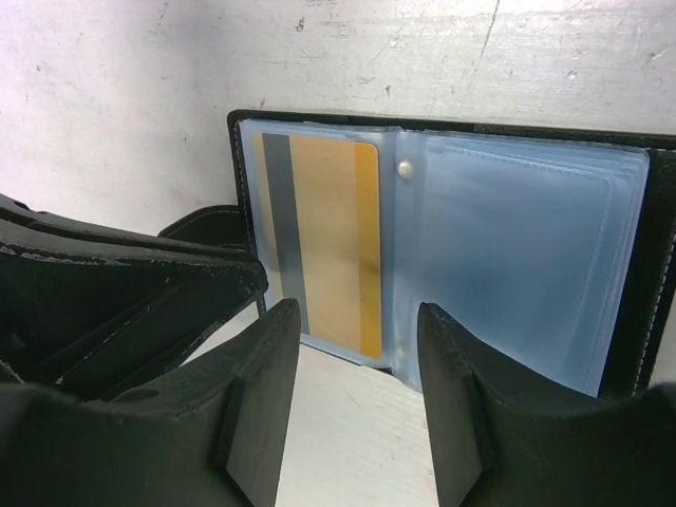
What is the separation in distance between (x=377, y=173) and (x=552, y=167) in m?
0.056

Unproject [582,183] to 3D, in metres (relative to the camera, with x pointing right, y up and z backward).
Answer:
(0.066, 0.019, -0.119)

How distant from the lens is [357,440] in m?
0.226

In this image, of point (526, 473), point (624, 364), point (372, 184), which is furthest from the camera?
point (372, 184)

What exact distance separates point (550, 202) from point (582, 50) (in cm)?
4.0

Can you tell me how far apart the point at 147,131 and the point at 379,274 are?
136mm

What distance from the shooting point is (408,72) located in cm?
13.9

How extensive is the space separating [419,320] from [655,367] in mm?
72

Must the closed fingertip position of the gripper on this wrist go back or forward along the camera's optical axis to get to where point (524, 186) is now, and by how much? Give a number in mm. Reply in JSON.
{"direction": "back", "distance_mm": 22}

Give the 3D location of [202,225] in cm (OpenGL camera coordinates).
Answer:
(-5.8, 1.2, -20.1)

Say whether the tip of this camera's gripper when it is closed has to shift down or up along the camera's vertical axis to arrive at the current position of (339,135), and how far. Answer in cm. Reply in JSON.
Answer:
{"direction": "up", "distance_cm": 5.8}

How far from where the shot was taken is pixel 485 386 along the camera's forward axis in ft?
0.253

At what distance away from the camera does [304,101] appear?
165mm

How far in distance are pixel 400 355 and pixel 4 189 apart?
32.4 centimetres

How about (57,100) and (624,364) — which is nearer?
(624,364)

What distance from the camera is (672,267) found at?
11.5cm

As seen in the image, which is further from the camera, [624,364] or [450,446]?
[624,364]

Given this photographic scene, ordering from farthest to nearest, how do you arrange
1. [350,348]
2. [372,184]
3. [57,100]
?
1. [57,100]
2. [350,348]
3. [372,184]

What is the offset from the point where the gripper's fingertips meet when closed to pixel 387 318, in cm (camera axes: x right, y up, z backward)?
(1.3, -0.7, -2.6)

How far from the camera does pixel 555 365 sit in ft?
0.460

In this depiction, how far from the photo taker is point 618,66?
0.108m

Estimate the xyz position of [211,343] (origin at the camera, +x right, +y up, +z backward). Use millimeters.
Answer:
(-69, -50, -259)

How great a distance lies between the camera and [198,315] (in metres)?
0.168

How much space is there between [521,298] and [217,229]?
130 mm

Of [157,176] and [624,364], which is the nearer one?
[624,364]

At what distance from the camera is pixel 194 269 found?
161 mm

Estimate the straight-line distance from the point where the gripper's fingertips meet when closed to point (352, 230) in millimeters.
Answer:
32
